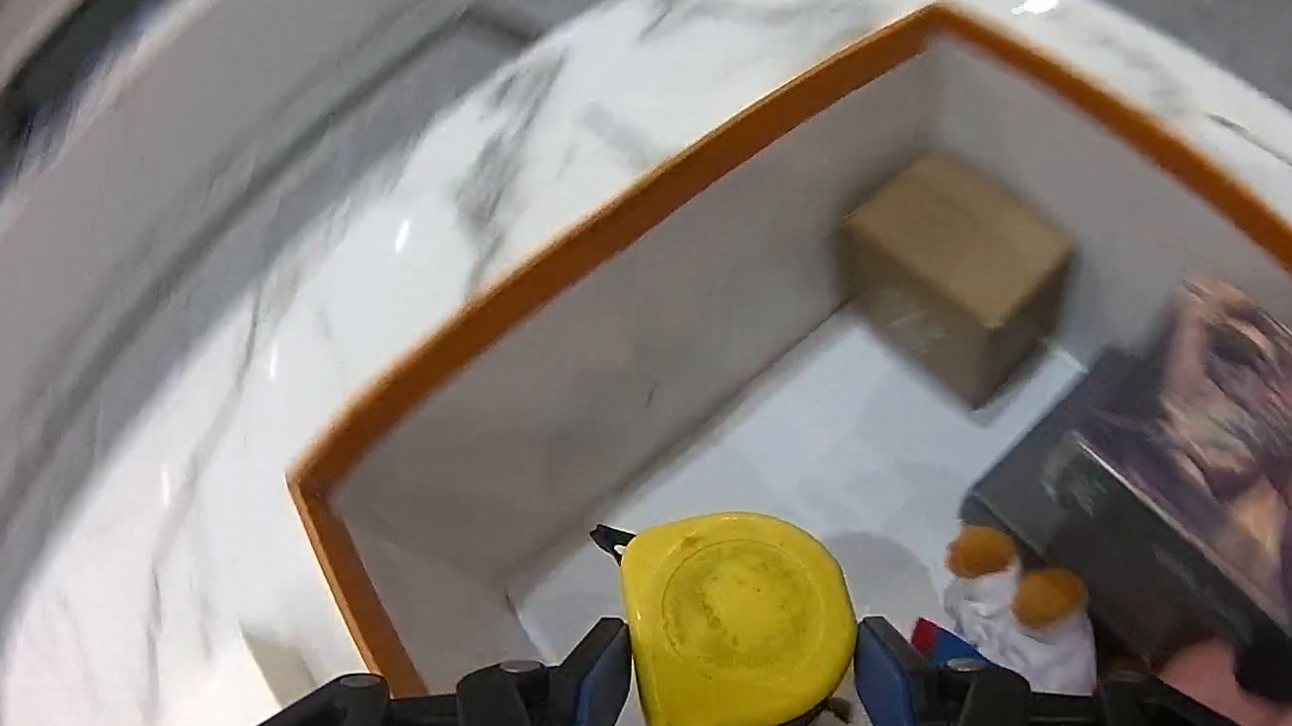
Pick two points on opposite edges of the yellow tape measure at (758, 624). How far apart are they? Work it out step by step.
Actual size: about 4.3 cm
Opposite edges: (632, 648), (854, 607)
Size in pixels = sqrt((854 - 632)^2 + (648 - 607)^2) = 226 px
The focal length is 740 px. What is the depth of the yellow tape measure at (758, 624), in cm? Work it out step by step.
Distance = focal length * actual size / size in pixels = 740 * 4.3 / 226 = 14.1 cm
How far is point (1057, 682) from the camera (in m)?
0.156
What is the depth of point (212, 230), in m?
1.040
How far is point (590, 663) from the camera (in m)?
0.119
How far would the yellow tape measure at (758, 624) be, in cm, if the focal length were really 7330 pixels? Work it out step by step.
Distance = focal length * actual size / size in pixels = 7330 * 4.3 / 226 = 139.5 cm
